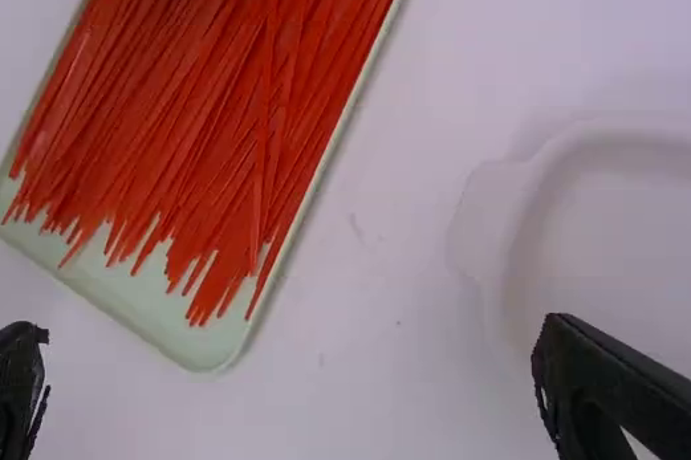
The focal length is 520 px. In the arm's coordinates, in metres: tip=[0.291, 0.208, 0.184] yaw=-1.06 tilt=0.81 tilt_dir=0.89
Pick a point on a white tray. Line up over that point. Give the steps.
White tray: at (592, 228)
Where the gripper would land: (436, 320)
Error right in the image ≈ 0.085 m
Error up in the image ≈ 0.046 m
Image right, in the arm's axes = (cos(yaw), sin(yaw)) = (cos(-1.06), sin(-1.06)) = (0.489, -0.872)
Image up, in the arm's axes = (-sin(yaw), cos(yaw)) = (0.872, 0.489)
Move = error right * image right + error up * image up = 0.085 * (0.489, -0.872) + 0.046 * (0.872, 0.489) = (0.082, -0.052) m
Target = tip + move = (0.291, 0.208) + (0.082, -0.052) = (0.373, 0.156) m
Length of the move = sqrt(0.082^2 + (-0.052)^2) = 0.097 m
Lined up to begin with (within 0.02 m)? 0.097 >= 0.02, so no
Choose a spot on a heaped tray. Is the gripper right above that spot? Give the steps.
Heaped tray: at (137, 301)
Where the gripper would land: (436, 320)
Error right in the image ≈ -0.201 m
Error up in the image ≈ 0.013 m
Image right, in the arm's axes = (cos(yaw), sin(yaw)) = (cos(-1.06), sin(-1.06)) = (0.489, -0.872)
Image up, in the arm's axes = (-sin(yaw), cos(yaw)) = (0.872, 0.489)
Move = error right * image right + error up * image up = -0.201 * (0.489, -0.872) + 0.013 * (0.872, 0.489) = (-0.087, 0.182) m
Target = tip + move = (0.291, 0.208) + (-0.087, 0.182) = (0.204, 0.390) m
Length of the move = sqrt((-0.087)^2 + 0.182^2) = 0.202 m
Lined up (within 0.02 m)? 0.202 >= 0.02, so no
